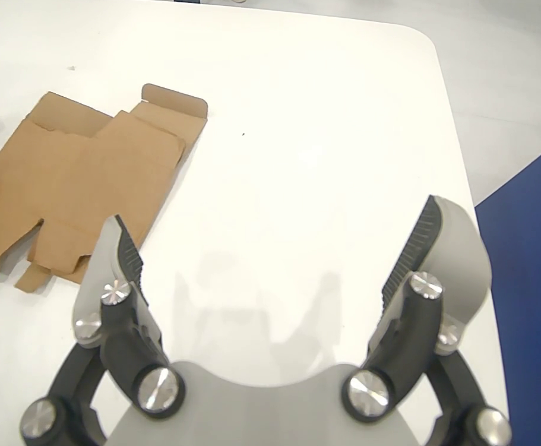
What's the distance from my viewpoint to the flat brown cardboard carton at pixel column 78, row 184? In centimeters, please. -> 23.5 centimetres from the camera.
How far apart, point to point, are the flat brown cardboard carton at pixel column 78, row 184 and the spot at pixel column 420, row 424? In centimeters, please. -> Somewhere around 31.5 centimetres.
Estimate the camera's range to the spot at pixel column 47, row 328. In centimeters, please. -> 20.4 centimetres.
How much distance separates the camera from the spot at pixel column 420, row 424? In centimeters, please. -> Looks like 19.3 centimetres.
